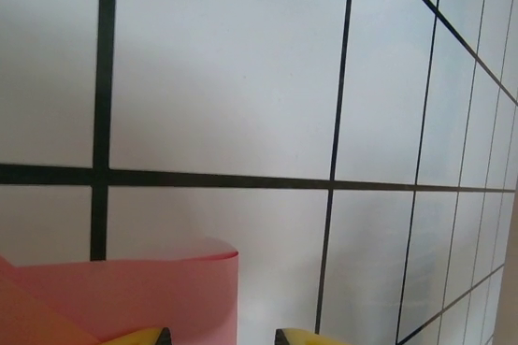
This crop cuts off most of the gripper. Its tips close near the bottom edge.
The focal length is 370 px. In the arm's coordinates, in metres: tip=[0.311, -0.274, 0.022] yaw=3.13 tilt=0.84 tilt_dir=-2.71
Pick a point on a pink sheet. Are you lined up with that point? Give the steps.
Pink sheet: at (107, 301)
Where the gripper would land if lowered straight down: (189, 328)
Error right in the picture ≈ -0.024 m
Error up in the picture ≈ 0.015 m
Picture right, in the arm's axes = (cos(yaw), sin(yaw)) = (cos(3.13), sin(3.13)) = (-1.000, 0.012)
Picture up, in the arm's axes = (-sin(yaw), cos(yaw)) = (-0.012, -1.000)
Move = error right · picture right + error up · picture up = -0.024 · (-1.000, 0.012) + 0.015 · (-0.012, -1.000) = (0.024, -0.015) m
Goal = tip + move = (0.311, -0.274) + (0.024, -0.015) = (0.335, -0.289) m
Distance to move = √(0.024² + (-0.015)²) = 0.028 m
Lined up (within 0.02 m)? 0.028 ≥ 0.02, so no
